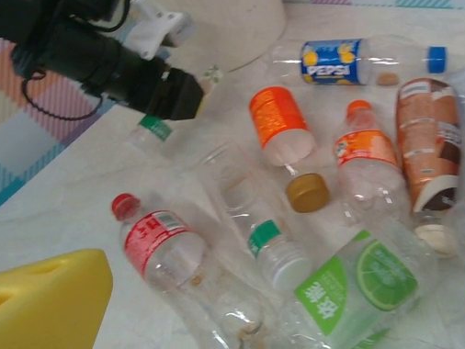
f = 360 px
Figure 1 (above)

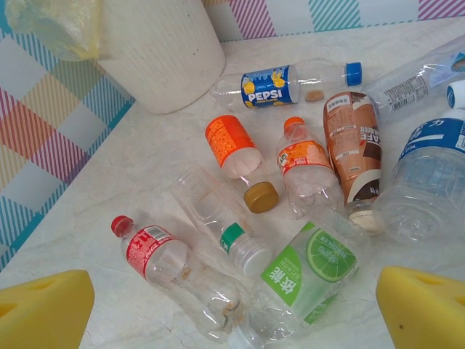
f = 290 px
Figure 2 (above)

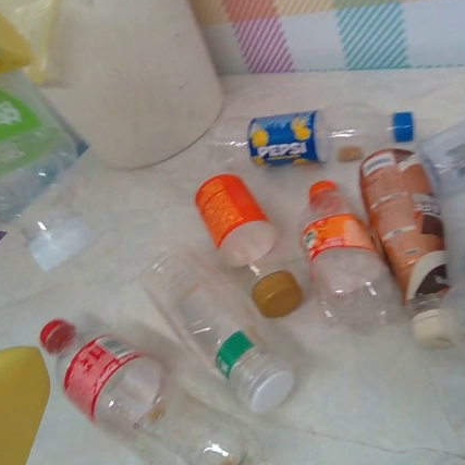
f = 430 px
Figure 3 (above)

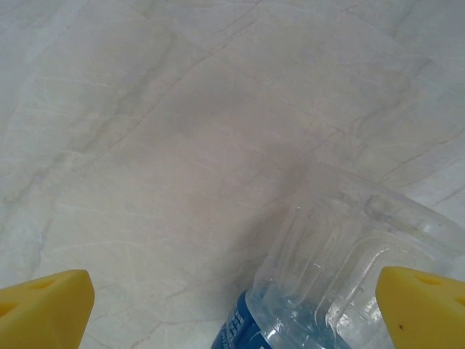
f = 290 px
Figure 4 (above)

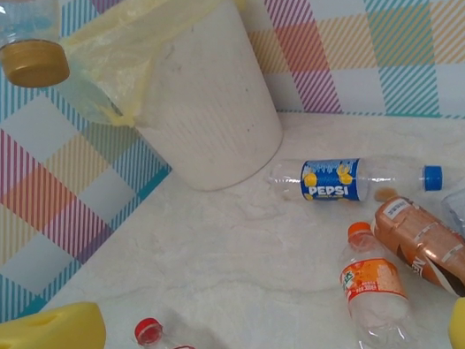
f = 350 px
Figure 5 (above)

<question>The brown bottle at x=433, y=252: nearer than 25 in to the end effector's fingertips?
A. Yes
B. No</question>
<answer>A</answer>
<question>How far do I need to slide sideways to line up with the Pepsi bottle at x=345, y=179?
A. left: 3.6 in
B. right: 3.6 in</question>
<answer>B</answer>
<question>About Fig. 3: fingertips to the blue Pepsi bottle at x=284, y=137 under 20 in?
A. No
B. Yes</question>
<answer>B</answer>
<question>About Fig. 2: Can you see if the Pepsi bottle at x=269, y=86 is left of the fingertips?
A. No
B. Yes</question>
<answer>A</answer>
